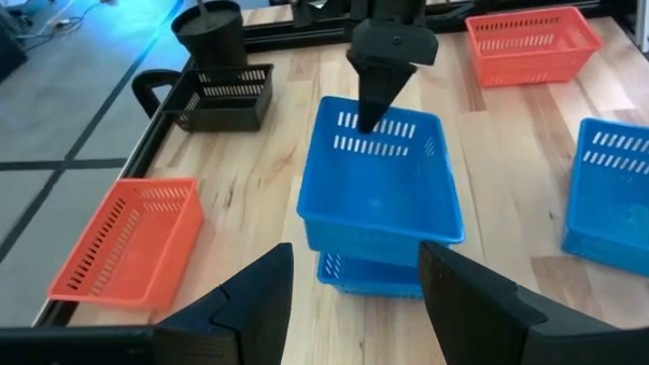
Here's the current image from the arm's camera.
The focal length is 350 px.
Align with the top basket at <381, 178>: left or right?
Right.
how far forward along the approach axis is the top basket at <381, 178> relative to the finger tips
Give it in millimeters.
232 millimeters.
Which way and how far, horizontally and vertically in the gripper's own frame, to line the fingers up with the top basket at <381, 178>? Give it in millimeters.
Right by 46 millimeters, down by 43 millimeters.
